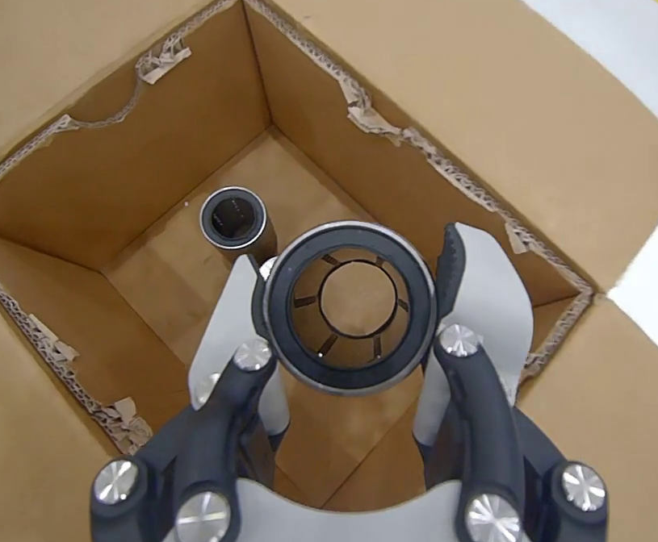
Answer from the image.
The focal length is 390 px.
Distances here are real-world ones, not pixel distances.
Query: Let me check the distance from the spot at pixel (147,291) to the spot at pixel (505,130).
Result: That's roughly 31.9 cm.
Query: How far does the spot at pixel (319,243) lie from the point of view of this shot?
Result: The depth is 11.1 cm.
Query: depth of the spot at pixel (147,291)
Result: It's 35.6 cm away.
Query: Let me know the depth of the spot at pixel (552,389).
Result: Approximately 18.9 cm.
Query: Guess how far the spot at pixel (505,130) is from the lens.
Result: It's roughly 21.5 cm from the lens.
